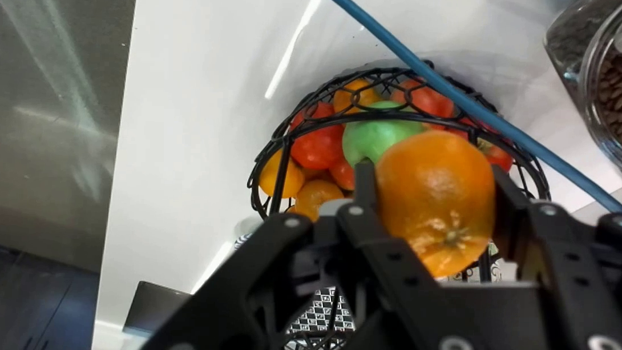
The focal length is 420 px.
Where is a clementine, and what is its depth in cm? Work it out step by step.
Pixel: (435, 194)
Opposite edges: (391, 147), (487, 244)
Size in the image = sqrt((487 - 391)^2 + (244 - 147)^2) = 136 px
Physical size ≈ 4.8 cm
Depth = focal length * physical size / size in the image = 420 * 4.8 / 136 = 14.8 cm
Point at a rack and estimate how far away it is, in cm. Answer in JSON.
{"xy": [281, 174], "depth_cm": 35.0}
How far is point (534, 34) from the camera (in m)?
0.384
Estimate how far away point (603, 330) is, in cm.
7.3
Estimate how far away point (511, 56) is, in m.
0.404
